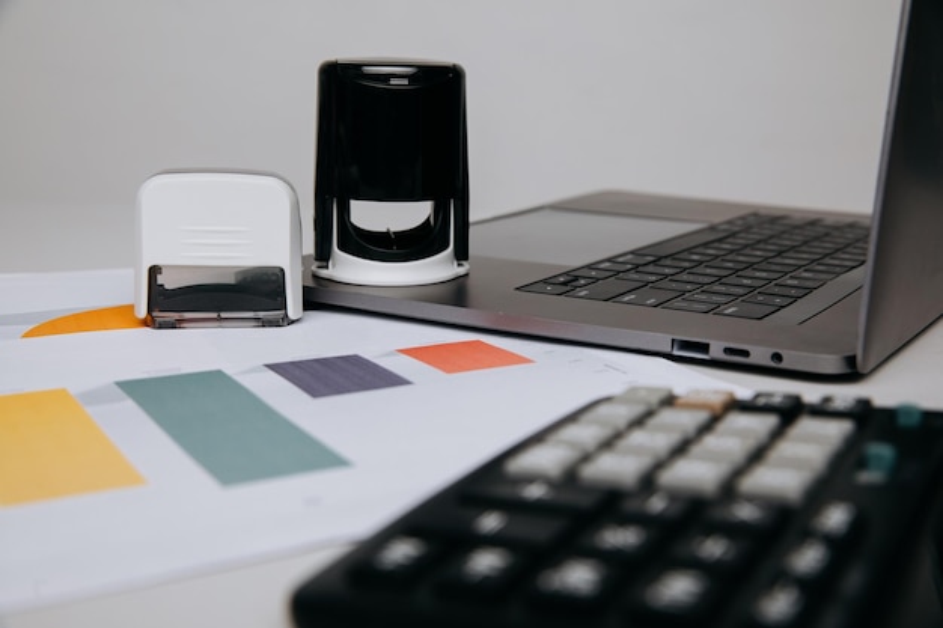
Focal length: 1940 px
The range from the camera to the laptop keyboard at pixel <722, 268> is 0.78 m.
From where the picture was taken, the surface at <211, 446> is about 0.56 m away.
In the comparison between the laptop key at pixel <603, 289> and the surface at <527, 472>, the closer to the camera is the surface at <527, 472>.
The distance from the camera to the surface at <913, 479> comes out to 0.49 m.
